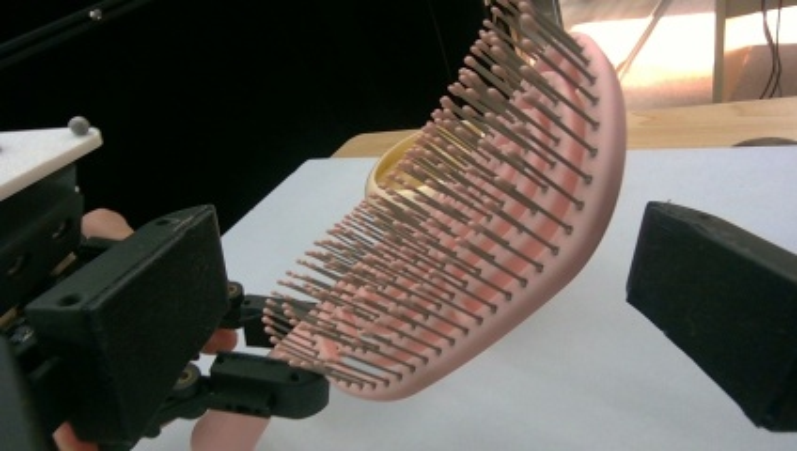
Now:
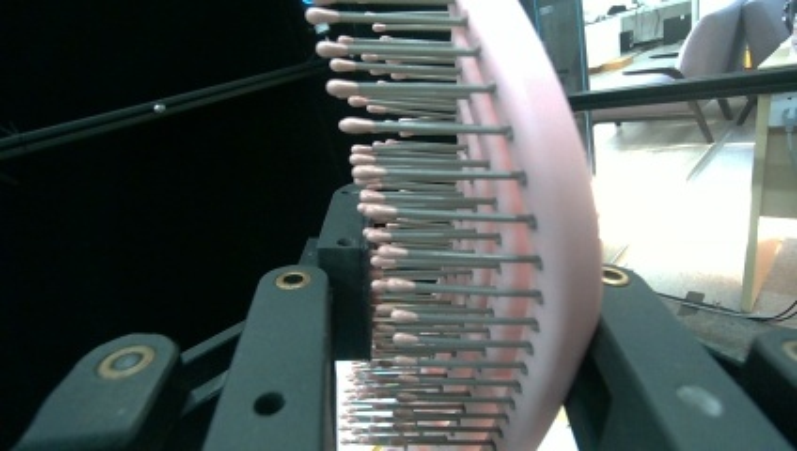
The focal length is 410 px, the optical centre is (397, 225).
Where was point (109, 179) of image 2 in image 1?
[70, 102]
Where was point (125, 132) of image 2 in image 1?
[67, 48]
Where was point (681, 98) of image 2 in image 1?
out of view
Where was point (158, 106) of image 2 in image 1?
[94, 12]
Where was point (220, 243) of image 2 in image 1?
[202, 153]
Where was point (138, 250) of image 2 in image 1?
[123, 173]
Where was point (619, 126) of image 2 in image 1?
out of view
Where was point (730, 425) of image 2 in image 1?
on the gripper
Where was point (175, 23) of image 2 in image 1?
out of view
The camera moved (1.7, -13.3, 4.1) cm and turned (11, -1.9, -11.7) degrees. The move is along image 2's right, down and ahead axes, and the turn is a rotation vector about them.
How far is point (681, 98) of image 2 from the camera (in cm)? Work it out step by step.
Same point in image 1: out of view, so can't triangulate
Estimated depth ≈ 83.0 cm
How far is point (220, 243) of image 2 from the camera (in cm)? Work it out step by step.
Same point in image 1: (202, 153)
Lens distortion: small
Corrected for the turn = (202, 153) rotated by (-11, 1.9, 11.7) degrees = (233, 197)
Parallax in y = 197 − 243 = -46 px
Pixels from centre = 197 − 225 = -28 px
Depth = (focal length × move down − pixels from centre × move ahead) / parallax = (410 × (-13.3) − (-28) × 4.1) / (-46) = (-5453 − (-114.8)) / (-46) = -5338.2 / (-46) = 116.0 cm
